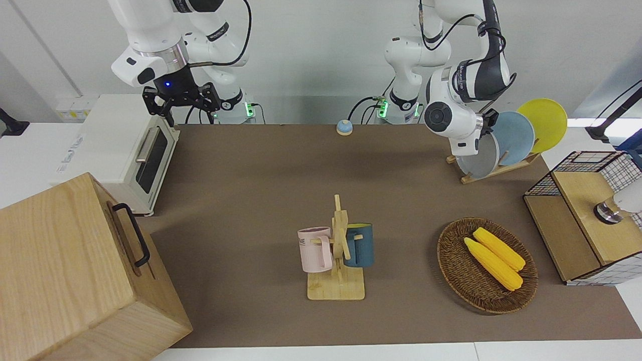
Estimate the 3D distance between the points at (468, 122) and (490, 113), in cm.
18.6
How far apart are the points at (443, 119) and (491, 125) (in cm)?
30.4
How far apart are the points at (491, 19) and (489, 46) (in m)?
0.068
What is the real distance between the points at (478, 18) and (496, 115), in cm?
28.5
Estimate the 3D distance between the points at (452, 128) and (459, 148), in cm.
13.6
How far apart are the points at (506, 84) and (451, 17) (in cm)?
23.6
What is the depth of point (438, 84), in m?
0.757
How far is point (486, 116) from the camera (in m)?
0.891
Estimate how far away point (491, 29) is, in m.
0.700
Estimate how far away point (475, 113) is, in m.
0.797
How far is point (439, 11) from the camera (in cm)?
80.1
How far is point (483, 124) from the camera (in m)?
0.849
